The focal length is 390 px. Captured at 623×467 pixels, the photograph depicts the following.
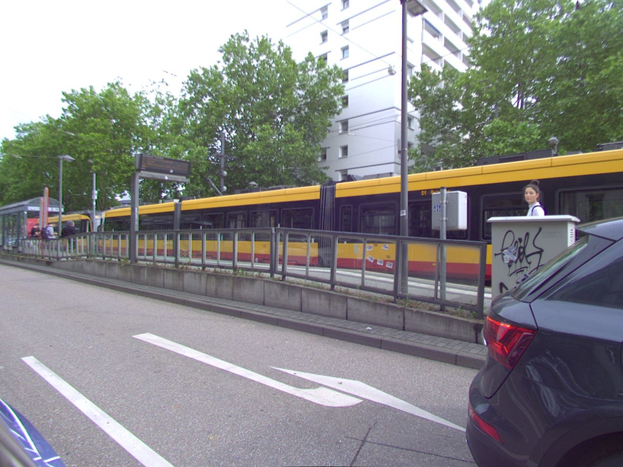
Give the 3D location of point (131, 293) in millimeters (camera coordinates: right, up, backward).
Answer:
(-4616, -1492, -10174)

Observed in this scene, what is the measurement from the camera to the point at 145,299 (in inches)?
372

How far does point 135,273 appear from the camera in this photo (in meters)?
11.2

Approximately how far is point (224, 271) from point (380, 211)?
319 inches

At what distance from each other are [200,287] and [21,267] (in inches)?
580

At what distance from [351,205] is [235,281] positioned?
6.44 meters

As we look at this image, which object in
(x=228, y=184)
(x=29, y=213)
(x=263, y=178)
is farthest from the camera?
(x=228, y=184)

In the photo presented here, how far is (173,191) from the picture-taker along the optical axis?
3776 cm

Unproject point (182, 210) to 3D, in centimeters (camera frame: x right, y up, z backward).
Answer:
(-701, 122, -2143)

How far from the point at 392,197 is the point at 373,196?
0.67 meters

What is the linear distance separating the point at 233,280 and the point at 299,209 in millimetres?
7457

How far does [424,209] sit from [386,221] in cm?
194

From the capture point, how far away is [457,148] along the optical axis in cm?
3250

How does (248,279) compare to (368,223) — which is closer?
(248,279)

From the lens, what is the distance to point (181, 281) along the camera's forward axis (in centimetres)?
941

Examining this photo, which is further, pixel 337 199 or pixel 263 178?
pixel 263 178

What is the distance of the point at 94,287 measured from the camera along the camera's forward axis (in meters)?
11.9

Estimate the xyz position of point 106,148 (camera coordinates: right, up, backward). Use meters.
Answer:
(-20.84, 8.48, -40.62)

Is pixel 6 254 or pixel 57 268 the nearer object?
pixel 57 268

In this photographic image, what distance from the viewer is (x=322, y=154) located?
46.2m

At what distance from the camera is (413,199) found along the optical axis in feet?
38.6

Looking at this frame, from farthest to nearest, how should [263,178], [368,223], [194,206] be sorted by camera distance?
[263,178] → [194,206] → [368,223]

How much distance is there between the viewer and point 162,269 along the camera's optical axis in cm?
1005
